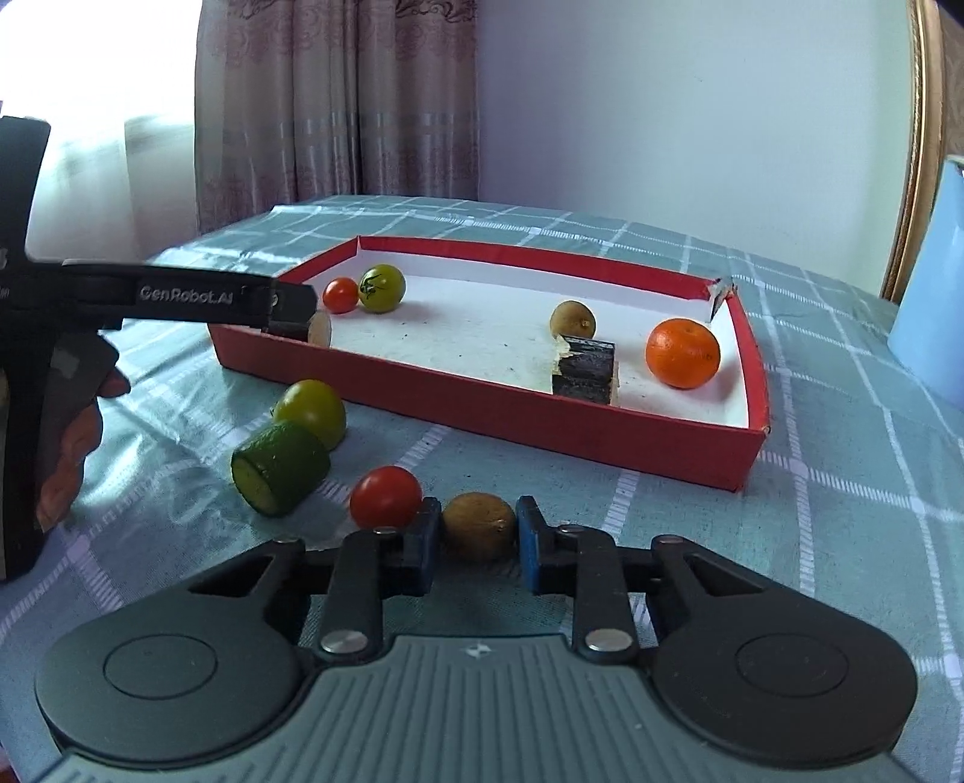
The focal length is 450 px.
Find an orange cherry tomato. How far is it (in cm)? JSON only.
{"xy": [386, 499], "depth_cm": 15.6}
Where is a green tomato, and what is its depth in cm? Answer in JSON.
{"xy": [383, 283], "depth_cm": 30.6}
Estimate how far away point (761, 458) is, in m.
0.20
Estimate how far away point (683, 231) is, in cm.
102.3
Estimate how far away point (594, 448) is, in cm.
19.5
